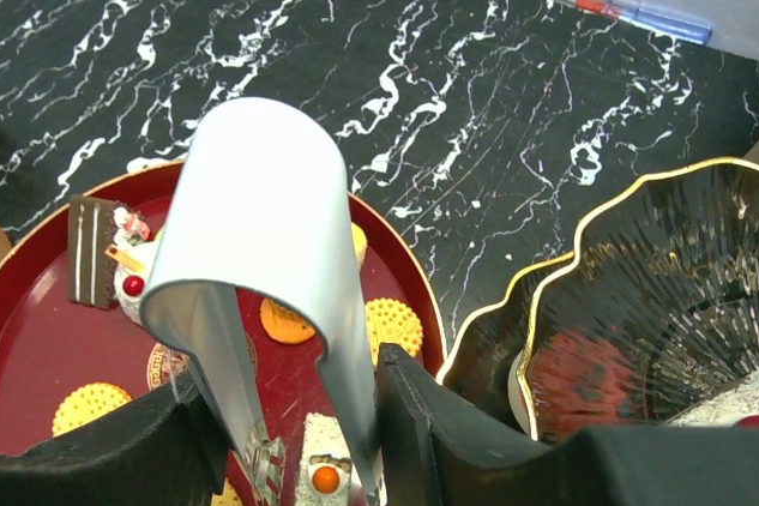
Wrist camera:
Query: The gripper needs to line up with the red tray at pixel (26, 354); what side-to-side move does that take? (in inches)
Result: 7.5 in left.
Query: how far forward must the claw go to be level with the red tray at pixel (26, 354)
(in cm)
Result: 10.6 cm.
